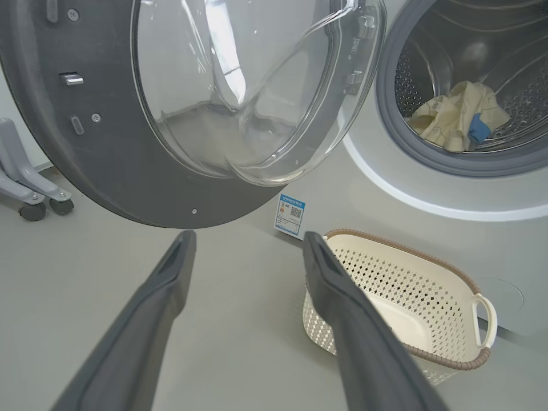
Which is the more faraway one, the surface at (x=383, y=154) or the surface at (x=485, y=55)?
the surface at (x=485, y=55)
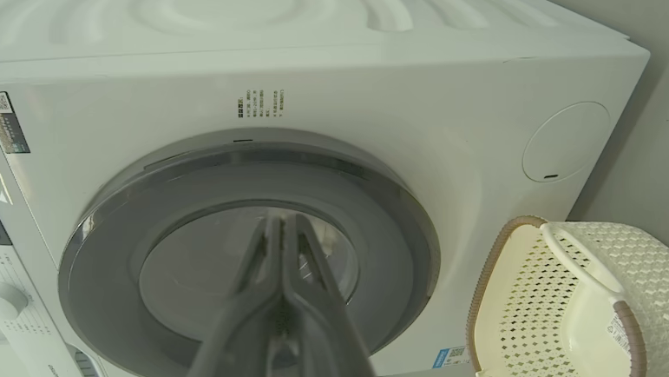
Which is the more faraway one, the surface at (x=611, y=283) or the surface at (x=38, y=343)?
the surface at (x=38, y=343)
